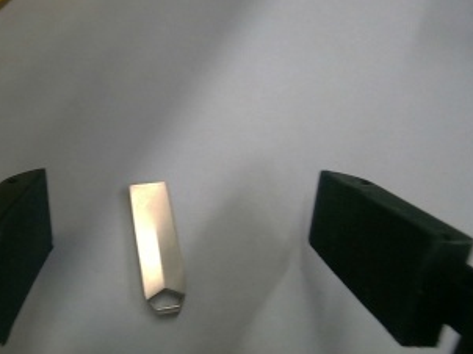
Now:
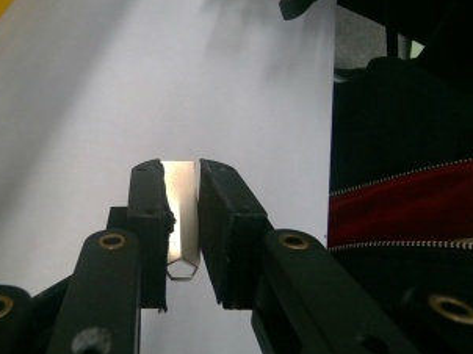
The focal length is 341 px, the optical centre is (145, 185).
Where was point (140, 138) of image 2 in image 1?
[293, 212]
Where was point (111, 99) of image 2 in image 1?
[243, 124]
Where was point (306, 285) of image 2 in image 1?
on the gripper
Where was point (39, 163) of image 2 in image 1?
[90, 246]
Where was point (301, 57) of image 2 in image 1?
out of view
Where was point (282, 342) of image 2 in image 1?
on the gripper
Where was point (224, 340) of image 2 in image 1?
out of view
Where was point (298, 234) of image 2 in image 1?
on the gripper
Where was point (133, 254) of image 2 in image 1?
on the gripper
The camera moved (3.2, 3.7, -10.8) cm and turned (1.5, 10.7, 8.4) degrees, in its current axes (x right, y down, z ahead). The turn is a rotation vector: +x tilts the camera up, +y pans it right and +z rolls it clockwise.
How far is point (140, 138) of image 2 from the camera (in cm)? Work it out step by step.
In image 1: (293, 212)
Lens distortion: small
Without the rotation = (293, 212) rotated by (-1.5, -10.7, -8.4) degrees = (225, 203)
Shift in x = 225 − 140 = 85 px
Pixels from centre = 225 − 145 = 80 px
Depth = (focal length × move right − pixels from centre × move ahead) ÷ shift = (341 × 3.2 − 80 × (-10.8)) ÷ 85 = (1091.2 − (-864)) ÷ 85 = 1955.2 ÷ 85 = 23.0 cm
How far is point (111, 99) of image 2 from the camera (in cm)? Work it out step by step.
In image 1: (243, 124)
Lens distortion: small
Without the rotation = (243, 124) rotated by (-1.5, -10.7, -8.4) degrees = (168, 126)
Shift in x = 168 − 111 = 57 px
Pixels from centre = 168 − 145 = 23 px
Depth = (focal length × move right − pixels from centre × move ahead) ÷ shift = (341 × 3.2 − 23 × (-10.8)) ÷ 57 = (1091.2 − (-248.4)) ÷ 57 = 1339.6 ÷ 57 = 23.5 cm
